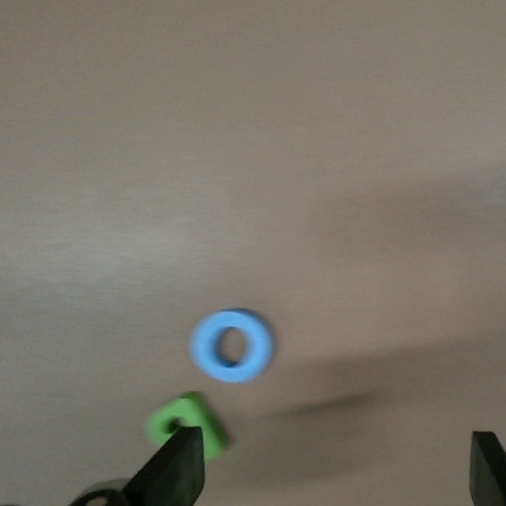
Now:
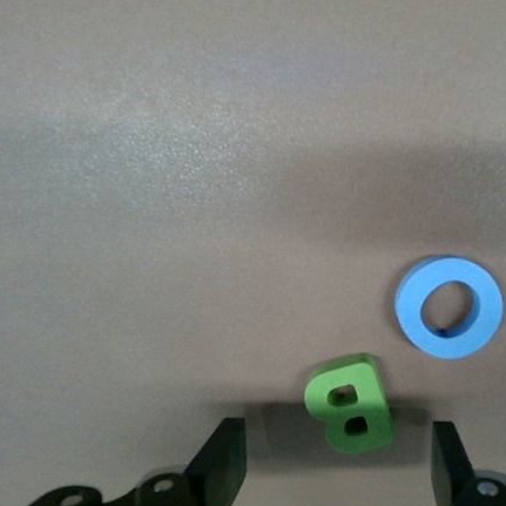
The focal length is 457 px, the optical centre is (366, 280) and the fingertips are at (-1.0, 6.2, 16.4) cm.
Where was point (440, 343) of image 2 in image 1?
[231, 372]
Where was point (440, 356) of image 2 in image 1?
[236, 381]
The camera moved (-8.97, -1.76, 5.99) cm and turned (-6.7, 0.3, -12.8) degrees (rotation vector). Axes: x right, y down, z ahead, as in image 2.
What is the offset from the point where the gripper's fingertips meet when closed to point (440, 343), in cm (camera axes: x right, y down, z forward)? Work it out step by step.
In image 1: (231, 372)
Lens distortion: small
Without the rotation = (231, 372) rotated by (6.7, -0.3, 12.8) degrees = (219, 286)
Shift in x = 219 - 440 = -221 px
Pixels from centre = 219 - 366 = -147 px
Depth = (focal length * move right - pixels from centre * move ahead) / shift = (457 * (-8.97) - (-147) * 5.99) / (-221) = (-4099.29 - (-880.53)) / (-221) = -3218.76 / (-221) = 14.6 cm
Right of the camera = (x - centre x) * depth / focal length = (440 - 366) * 14.6 / 457 = 2.4 cm
Down from the camera = (y - centre y) * depth / focal length = (343 - 280) * 14.6 / 457 = 2.0 cm
From the fingertips = (right, down, depth) - fingertips = (2.4, 2.0, 14.6) - (-1.0, 6.2, 16.4) = (3.4, -4.2, -1.8) cm
Is that point where the fingertips would close? no
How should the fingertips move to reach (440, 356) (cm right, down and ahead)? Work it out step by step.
In image 1: (236, 381)
Lens distortion: small
Without the rotation = (236, 381) rotated by (6.7, -0.3, 12.8) degrees = (222, 296)
Shift in x = 222 - 440 = -218 px
Pixels from centre = 222 - 366 = -144 px
Depth = (focal length * move right - pixels from centre * move ahead) / shift = (457 * (-8.97) - (-144) * 5.99) / (-218) = (-4099.29 - (-862.56)) / (-218) = -3236.73 / (-218) = 14.8 cm
Right of the camera = (x - centre x) * depth / focal length = (440 - 366) * 14.8 / 457 = 2.4 cm
Down from the camera = (y - centre y) * depth / focal length = (356 - 280) * 14.8 / 457 = 2.5 cm
From the fingertips = (right, down, depth) - fingertips = (2.4, 2.5, 14.8) - (-1.0, 6.2, 16.4) = (3.4, -3.7, -1.6) cm
Is that point where the fingertips would close? no
